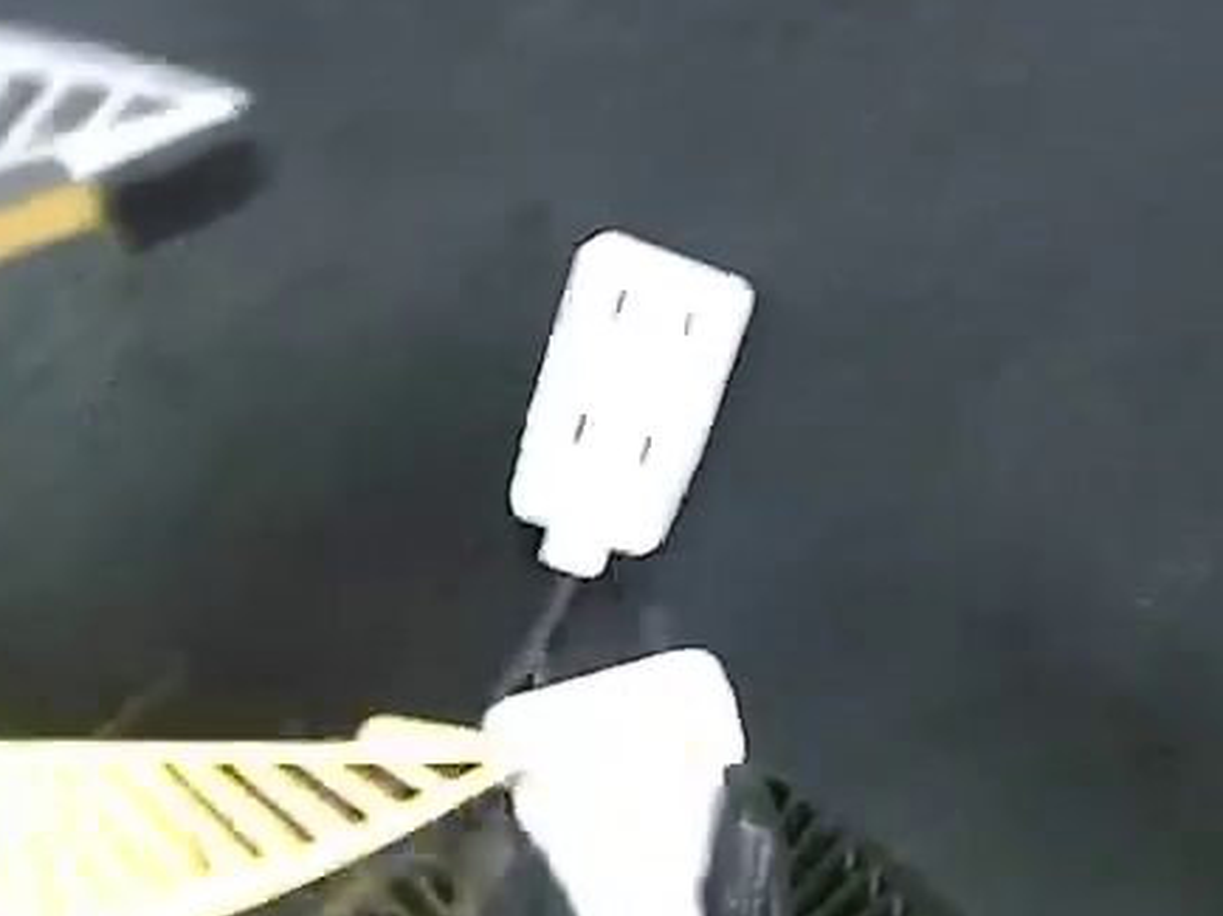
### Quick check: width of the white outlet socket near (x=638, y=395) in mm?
Close to 32 mm.

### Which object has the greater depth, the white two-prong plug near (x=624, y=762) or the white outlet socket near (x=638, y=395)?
The white outlet socket, by depth.

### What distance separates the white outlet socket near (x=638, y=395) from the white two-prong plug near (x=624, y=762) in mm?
Close to 116 mm.

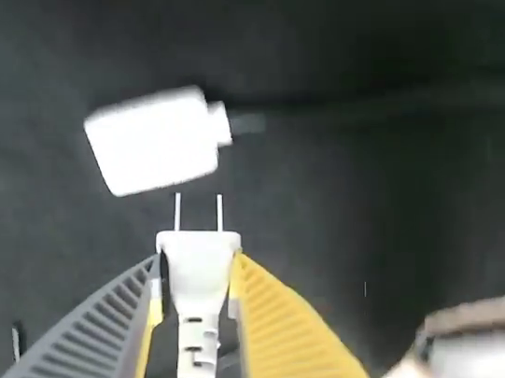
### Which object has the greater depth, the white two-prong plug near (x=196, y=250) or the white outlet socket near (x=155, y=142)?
The white outlet socket, by depth.

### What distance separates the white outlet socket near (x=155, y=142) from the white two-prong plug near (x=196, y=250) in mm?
Close to 68 mm.

